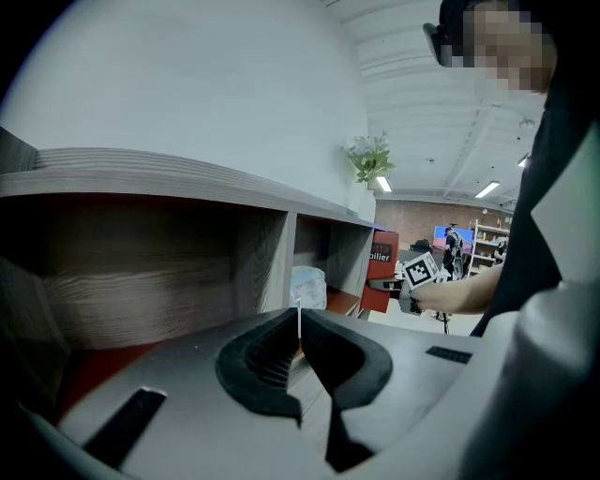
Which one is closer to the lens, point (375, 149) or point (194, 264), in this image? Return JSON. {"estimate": "point (194, 264)"}
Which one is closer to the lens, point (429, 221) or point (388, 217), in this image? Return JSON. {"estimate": "point (429, 221)"}
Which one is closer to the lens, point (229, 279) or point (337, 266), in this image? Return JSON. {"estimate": "point (229, 279)"}
